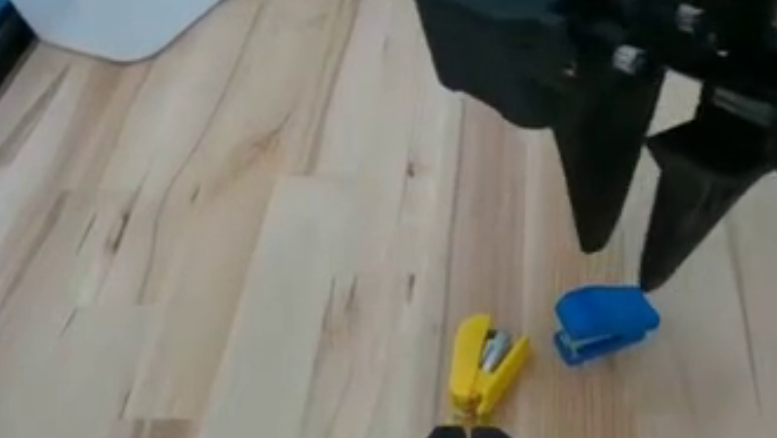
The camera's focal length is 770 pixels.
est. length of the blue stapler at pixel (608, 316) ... 3.8 cm
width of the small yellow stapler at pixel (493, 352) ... 2.4 cm
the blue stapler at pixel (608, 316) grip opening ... 2.6 cm
